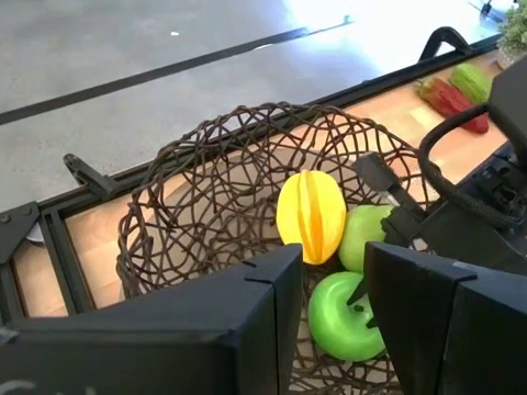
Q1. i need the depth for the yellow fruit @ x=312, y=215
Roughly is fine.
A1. That's 0.37 m.

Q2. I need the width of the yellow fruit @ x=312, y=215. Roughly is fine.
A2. Close to 0.07 m.

